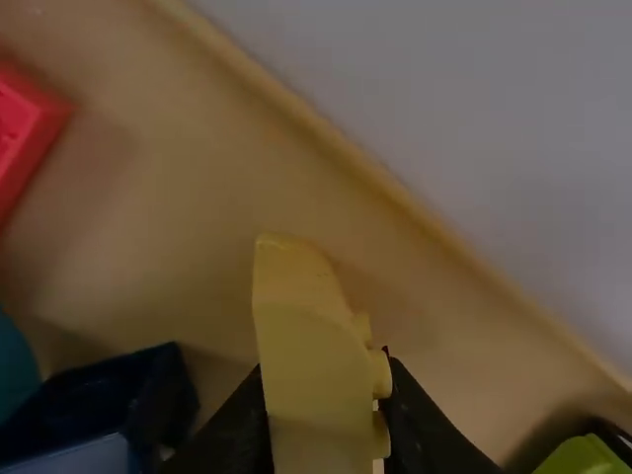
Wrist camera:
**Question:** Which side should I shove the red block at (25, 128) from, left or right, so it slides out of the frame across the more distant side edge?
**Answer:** left

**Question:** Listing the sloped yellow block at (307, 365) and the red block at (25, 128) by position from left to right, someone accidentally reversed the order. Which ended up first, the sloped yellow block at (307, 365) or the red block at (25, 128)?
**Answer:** the sloped yellow block

